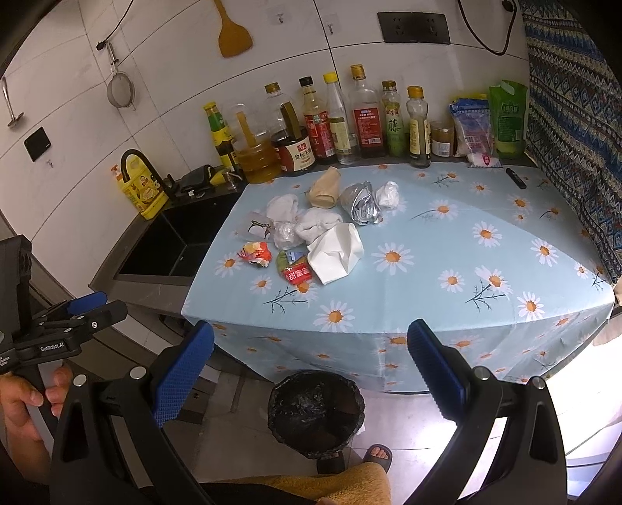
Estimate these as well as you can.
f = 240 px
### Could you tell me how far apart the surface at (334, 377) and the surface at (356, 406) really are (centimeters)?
9.9

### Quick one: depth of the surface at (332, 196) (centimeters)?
45.6

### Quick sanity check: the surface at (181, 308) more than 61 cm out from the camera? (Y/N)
N

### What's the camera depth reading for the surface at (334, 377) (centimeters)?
56.9

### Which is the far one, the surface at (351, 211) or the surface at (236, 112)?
surface at (236, 112)

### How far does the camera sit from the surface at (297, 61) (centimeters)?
45.1

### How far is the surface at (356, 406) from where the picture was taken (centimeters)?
51.6

